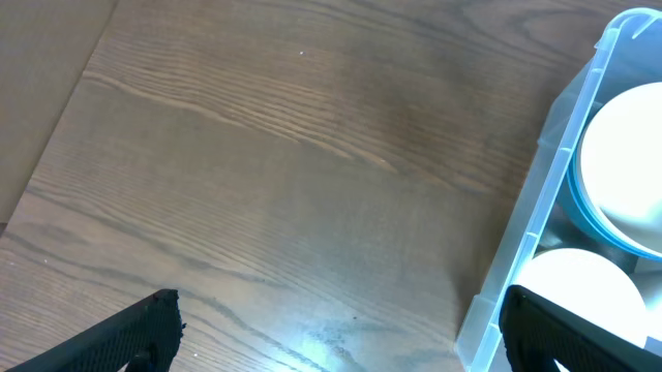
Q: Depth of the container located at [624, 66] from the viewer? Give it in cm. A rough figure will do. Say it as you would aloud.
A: thirty-six centimetres
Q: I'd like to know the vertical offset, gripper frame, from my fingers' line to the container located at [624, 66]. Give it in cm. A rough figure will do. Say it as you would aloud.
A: up three centimetres
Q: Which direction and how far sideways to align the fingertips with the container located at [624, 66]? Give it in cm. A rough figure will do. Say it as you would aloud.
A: right thirty-one centimetres
